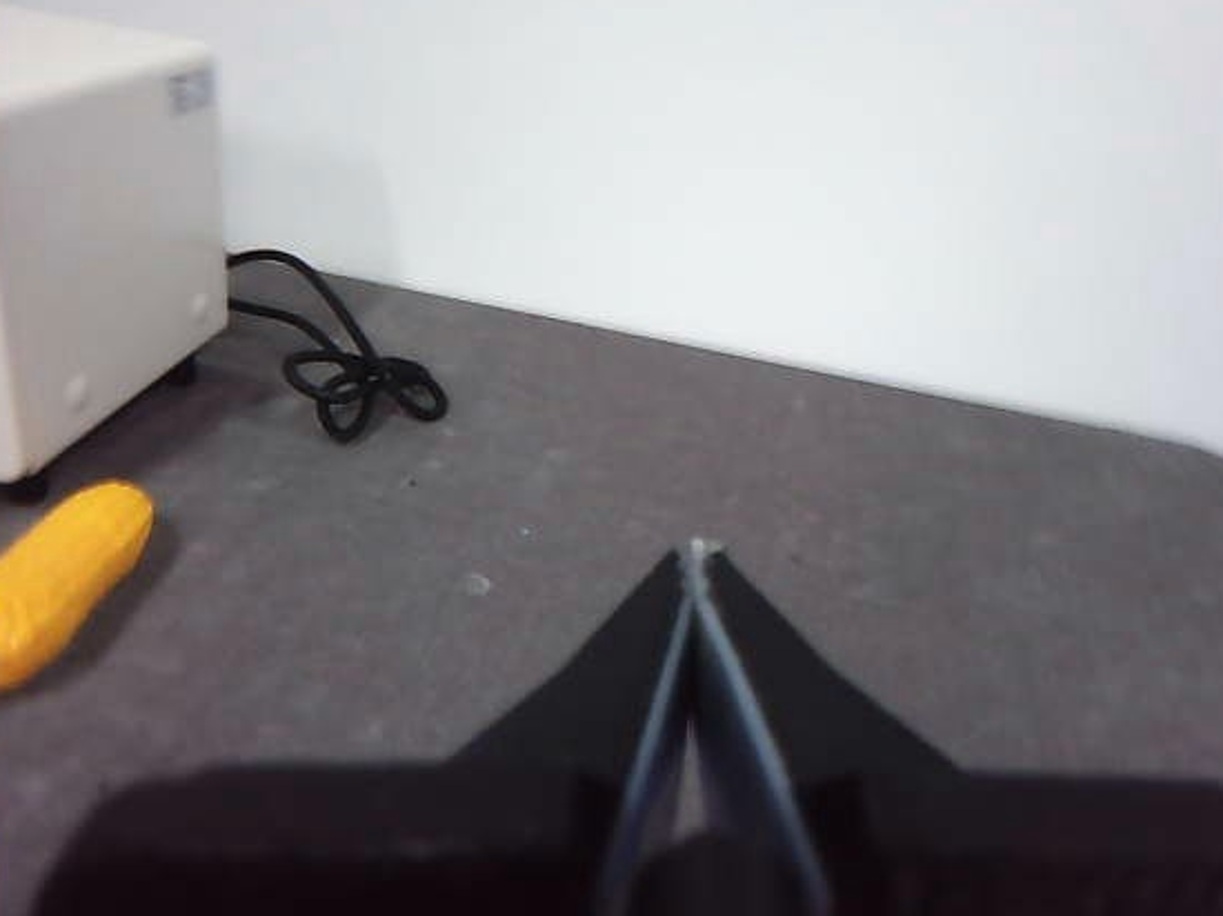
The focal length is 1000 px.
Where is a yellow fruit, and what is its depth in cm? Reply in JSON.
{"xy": [52, 574], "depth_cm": 40.6}
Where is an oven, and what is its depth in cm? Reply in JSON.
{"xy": [83, 227], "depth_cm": 47.5}
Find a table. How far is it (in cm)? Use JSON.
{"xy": [972, 516], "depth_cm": 64.8}
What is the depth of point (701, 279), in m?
0.80
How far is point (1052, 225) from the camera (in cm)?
75.2
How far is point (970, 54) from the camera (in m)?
0.71
